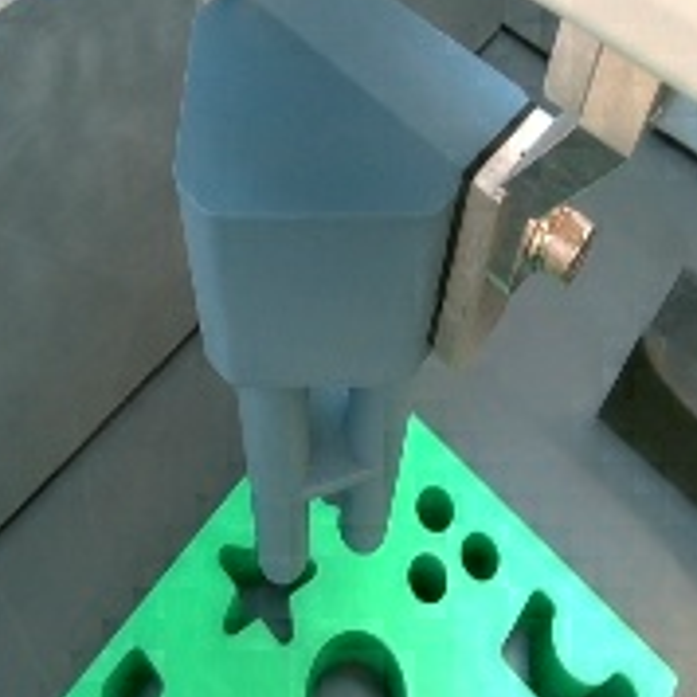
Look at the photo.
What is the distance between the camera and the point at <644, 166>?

56.6 cm, roughly.

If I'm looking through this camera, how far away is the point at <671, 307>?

The camera is 47.1 cm from the point at <671, 307>.

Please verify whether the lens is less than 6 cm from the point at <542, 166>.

No.

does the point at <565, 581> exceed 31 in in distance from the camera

No.

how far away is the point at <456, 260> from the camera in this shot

The point at <456, 260> sits about 13.4 cm away.

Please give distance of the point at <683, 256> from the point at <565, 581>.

Roughly 27.7 cm in a straight line.

